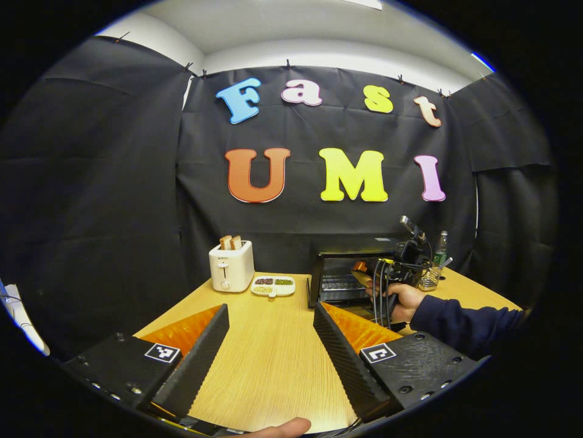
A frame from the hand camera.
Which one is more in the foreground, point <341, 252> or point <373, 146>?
Point <341, 252>.
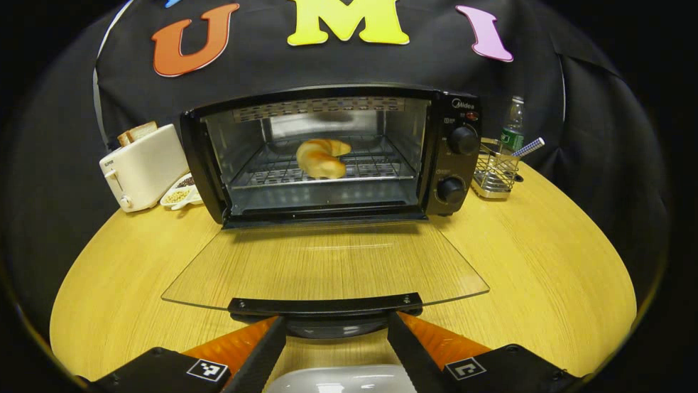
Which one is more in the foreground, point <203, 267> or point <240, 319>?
Point <240, 319>.
